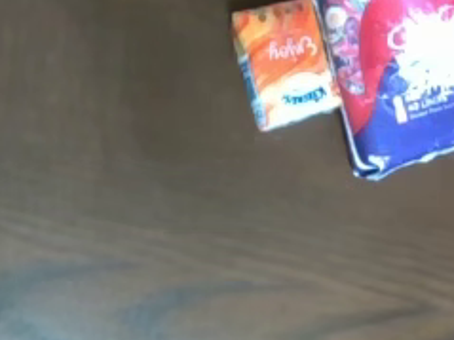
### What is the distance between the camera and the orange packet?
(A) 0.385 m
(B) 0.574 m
A

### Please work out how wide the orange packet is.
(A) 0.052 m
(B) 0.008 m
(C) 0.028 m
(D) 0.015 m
A

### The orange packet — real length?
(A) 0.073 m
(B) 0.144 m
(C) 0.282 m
A

